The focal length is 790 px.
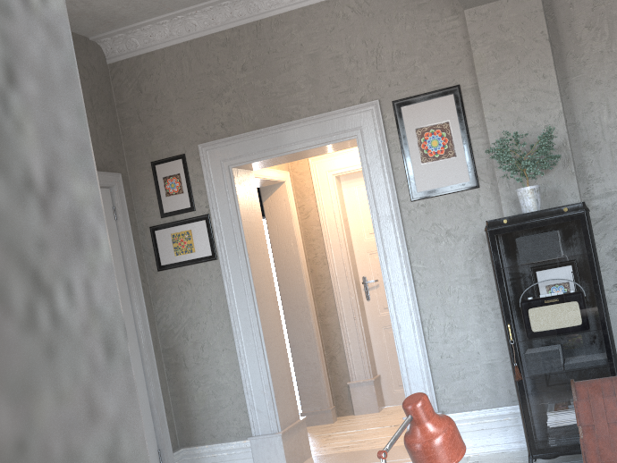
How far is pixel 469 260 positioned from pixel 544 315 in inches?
33.4

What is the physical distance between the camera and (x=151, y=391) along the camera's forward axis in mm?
5569

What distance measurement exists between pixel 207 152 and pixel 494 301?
225 centimetres

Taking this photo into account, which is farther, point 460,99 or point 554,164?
point 460,99

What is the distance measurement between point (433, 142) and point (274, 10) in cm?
145

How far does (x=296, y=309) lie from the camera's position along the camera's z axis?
23.5 feet

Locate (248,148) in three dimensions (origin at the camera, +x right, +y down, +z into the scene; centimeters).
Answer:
(-42, -57, 556)

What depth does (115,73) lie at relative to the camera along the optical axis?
5.94 metres

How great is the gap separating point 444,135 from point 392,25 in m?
0.81

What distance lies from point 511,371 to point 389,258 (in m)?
1.07

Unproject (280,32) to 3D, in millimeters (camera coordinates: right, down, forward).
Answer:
(-189, -1361, 5486)

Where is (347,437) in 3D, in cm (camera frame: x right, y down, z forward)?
(31, 166, 635)

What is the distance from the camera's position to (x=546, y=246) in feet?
14.1

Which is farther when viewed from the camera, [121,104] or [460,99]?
[121,104]

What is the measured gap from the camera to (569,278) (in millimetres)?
4247

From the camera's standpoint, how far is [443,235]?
511cm

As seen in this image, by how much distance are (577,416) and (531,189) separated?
5.20 feet

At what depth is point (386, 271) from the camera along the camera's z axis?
523cm

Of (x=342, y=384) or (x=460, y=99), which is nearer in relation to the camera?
(x=460, y=99)

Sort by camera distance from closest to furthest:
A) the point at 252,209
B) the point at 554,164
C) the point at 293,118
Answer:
the point at 554,164 < the point at 293,118 < the point at 252,209

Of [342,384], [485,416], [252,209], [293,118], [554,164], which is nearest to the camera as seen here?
[554,164]

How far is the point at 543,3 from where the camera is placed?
486 centimetres

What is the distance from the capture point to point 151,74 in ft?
19.2
